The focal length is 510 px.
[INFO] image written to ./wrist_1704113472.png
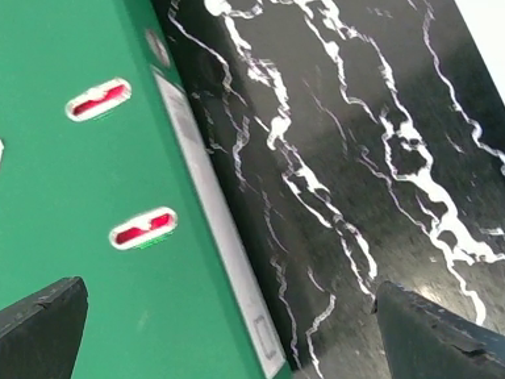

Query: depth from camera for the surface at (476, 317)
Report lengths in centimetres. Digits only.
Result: 29
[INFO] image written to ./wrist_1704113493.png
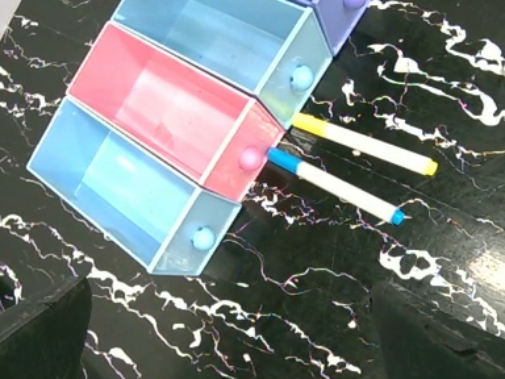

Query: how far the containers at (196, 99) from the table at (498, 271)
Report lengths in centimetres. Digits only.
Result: 29
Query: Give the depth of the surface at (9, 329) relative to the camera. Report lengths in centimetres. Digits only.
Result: 10
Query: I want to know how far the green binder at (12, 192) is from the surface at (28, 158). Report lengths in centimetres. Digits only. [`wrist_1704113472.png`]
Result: 2
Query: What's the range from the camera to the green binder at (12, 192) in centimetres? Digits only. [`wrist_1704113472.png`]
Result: 31
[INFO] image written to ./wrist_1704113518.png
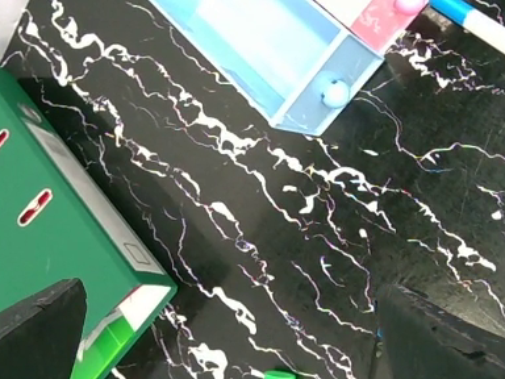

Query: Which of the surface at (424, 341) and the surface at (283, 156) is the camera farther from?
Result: surface at (283, 156)
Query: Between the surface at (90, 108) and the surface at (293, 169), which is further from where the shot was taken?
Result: surface at (90, 108)
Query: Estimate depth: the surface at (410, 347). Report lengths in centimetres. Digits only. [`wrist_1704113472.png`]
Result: 12
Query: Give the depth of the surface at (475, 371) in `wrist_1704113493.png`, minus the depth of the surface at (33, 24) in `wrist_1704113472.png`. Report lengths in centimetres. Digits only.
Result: -23
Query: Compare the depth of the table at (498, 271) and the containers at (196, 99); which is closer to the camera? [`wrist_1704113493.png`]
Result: table
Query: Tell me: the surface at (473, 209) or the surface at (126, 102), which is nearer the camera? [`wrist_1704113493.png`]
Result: surface at (473, 209)
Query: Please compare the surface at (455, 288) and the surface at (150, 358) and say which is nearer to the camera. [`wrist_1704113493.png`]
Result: surface at (455, 288)
